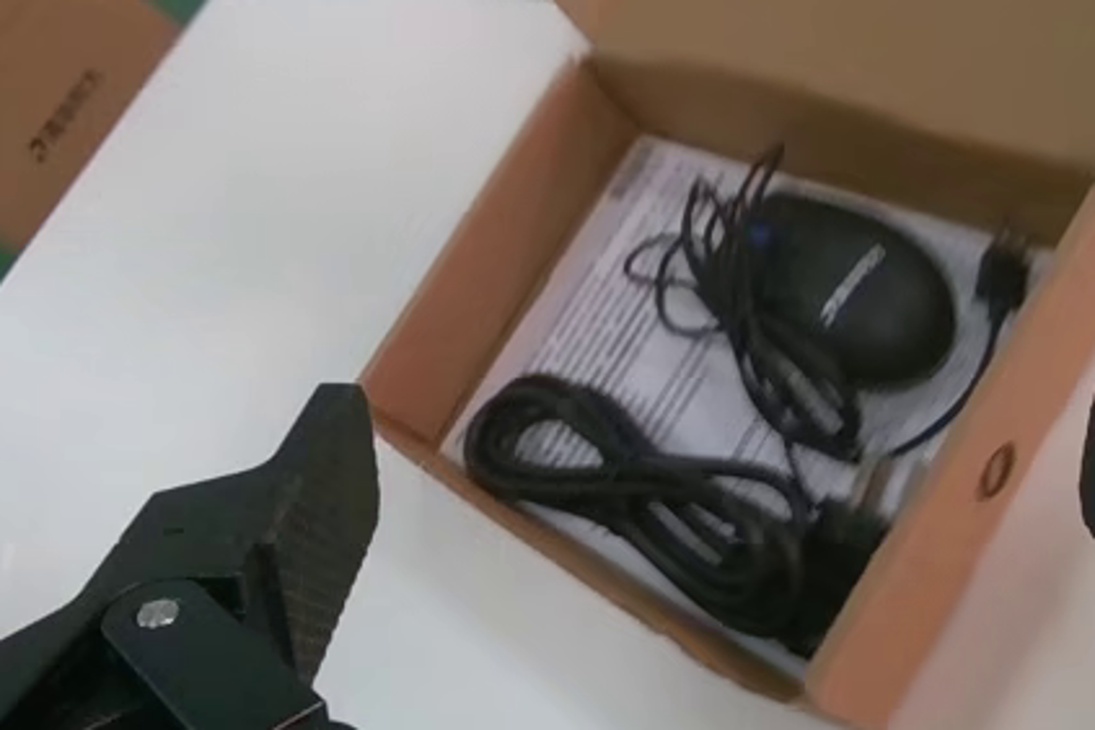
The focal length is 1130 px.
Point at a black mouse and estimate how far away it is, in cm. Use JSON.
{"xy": [855, 286], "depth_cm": 35.6}
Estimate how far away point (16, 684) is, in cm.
9.3
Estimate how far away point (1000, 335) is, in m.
0.358
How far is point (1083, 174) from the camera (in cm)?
31.8
